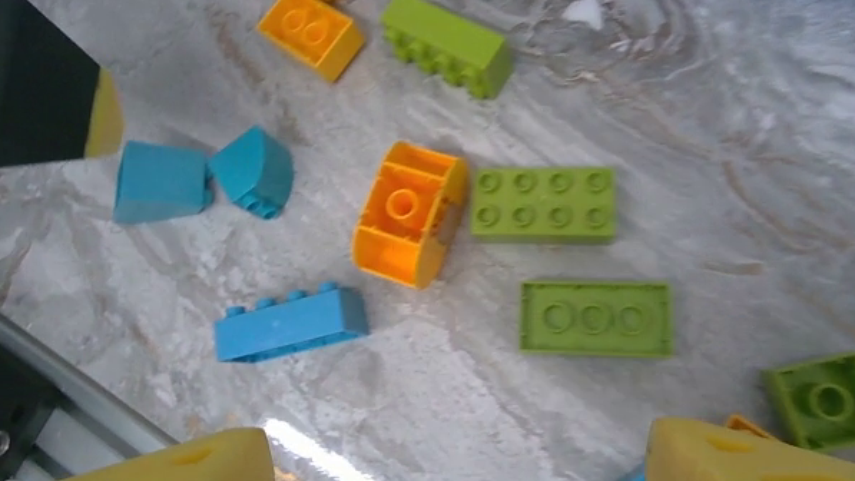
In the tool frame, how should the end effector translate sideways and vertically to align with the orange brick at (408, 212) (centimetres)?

2.0 cm left, then 2.5 cm down

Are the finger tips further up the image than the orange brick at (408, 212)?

no

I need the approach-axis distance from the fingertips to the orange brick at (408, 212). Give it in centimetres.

approx. 16.3 cm

